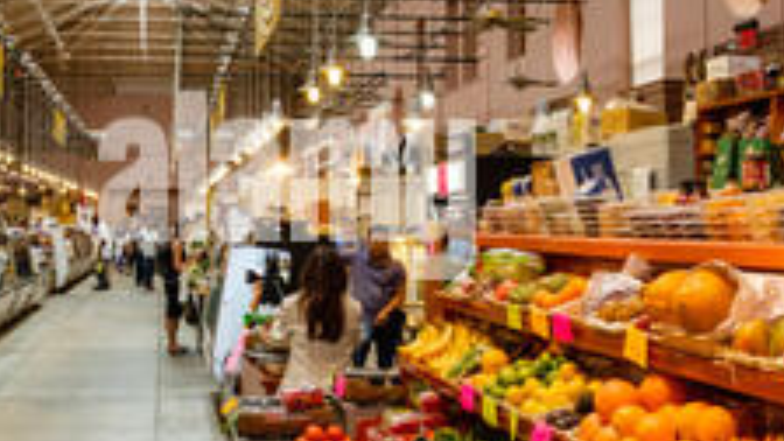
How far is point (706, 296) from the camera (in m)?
2.861
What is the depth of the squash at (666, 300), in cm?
302.1
